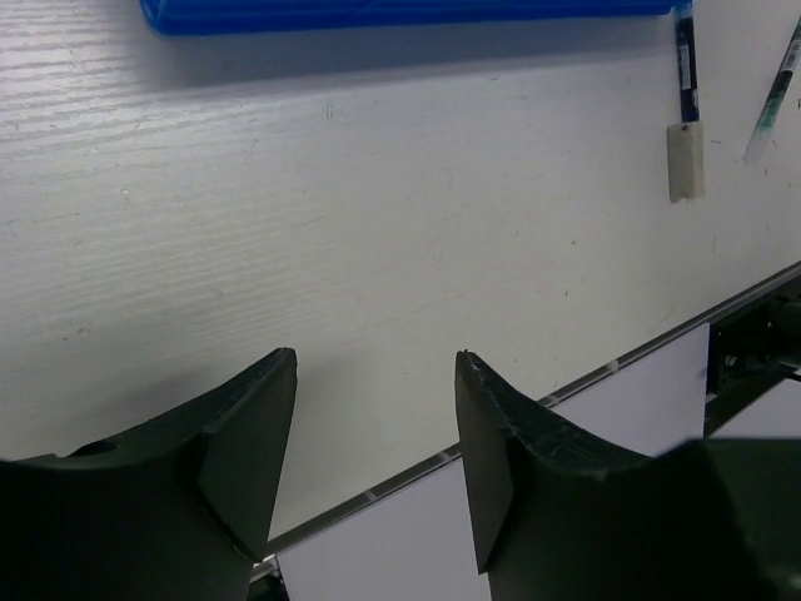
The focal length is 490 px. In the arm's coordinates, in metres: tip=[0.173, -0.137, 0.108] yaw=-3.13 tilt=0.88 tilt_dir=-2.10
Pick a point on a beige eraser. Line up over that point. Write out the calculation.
Beige eraser: at (685, 137)
Spot straight below the gripper: (270, 310)
Error right in the picture ≈ 0.300 m
Error up in the picture ≈ 0.103 m
Picture right, in the arm's axes = (cos(yaw), sin(yaw)) = (cos(-3.13), sin(-3.13)) = (-1.000, -0.012)
Picture up, in the arm's axes = (-sin(yaw), cos(yaw)) = (0.012, -1.000)
Move = error right * picture right + error up * picture up = 0.300 * (-1.000, -0.012) + 0.103 * (0.012, -1.000) = (-0.299, -0.107) m
Goal = tip + move = (0.173, -0.137) + (-0.299, -0.107) = (-0.126, -0.244) m
Distance to move = sqrt((-0.299)^2 + (-0.107)^2) = 0.318 m
Lined up already (within 0.02 m)? 0.318 >= 0.02, so no
